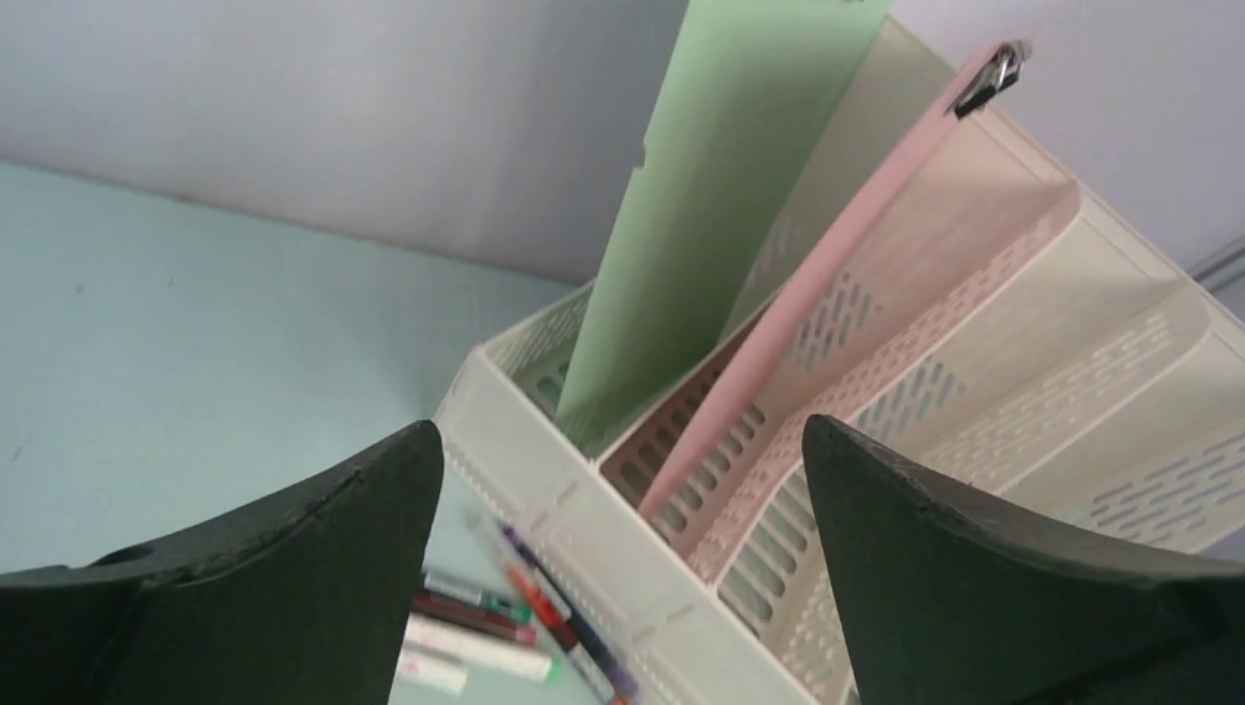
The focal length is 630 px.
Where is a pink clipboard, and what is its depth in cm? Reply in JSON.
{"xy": [987, 74], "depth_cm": 23.4}
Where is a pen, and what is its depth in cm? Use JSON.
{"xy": [551, 608], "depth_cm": 33.7}
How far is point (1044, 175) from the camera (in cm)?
36.3
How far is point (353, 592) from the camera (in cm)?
10.2
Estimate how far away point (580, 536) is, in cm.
32.3
